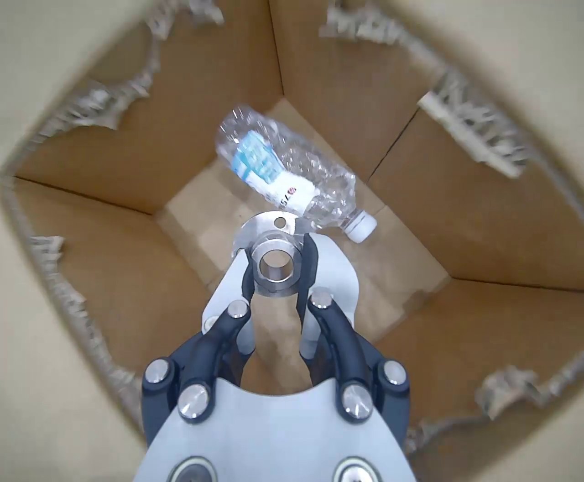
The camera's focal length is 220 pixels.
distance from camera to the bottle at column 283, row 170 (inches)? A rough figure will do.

Roughly 8 in.

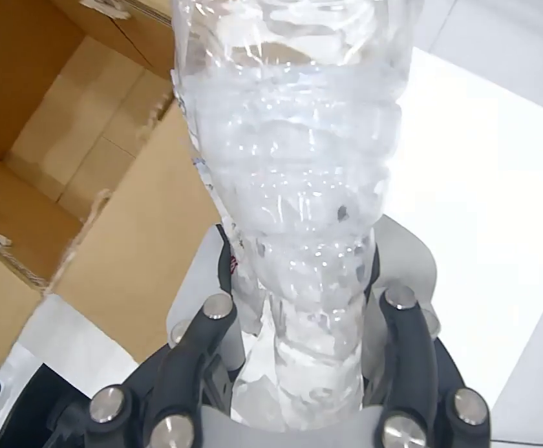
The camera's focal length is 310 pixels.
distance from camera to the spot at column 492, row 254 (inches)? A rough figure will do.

Roughly 13 in.

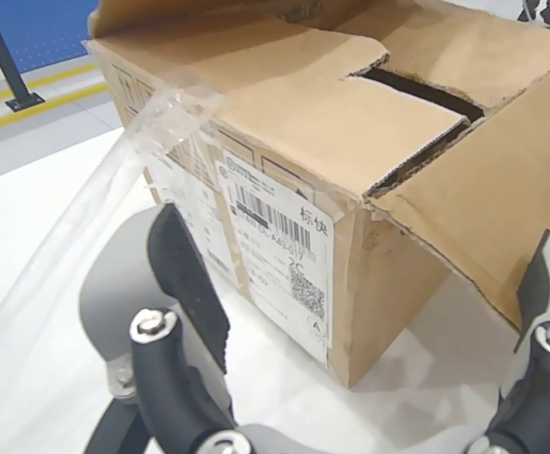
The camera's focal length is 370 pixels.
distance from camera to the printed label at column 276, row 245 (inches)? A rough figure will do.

Roughly 8 in.

